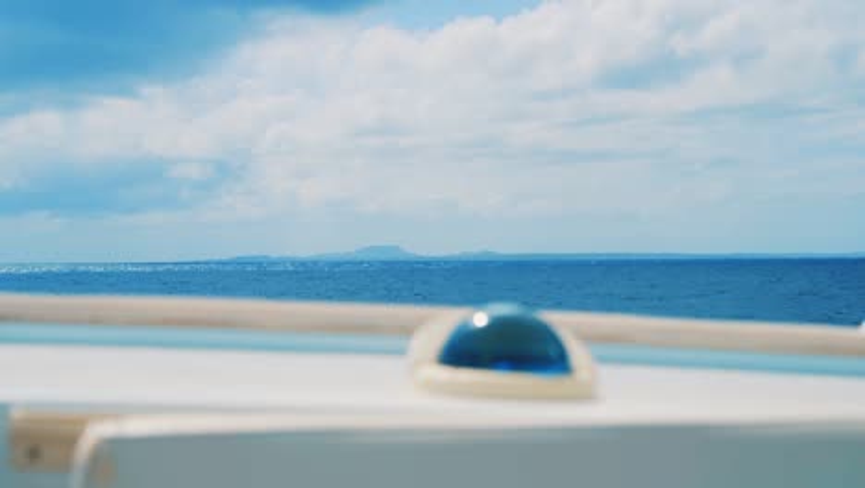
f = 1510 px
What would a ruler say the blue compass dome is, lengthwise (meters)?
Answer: 0.10 m.
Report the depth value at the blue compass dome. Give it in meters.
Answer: 1.21 m.
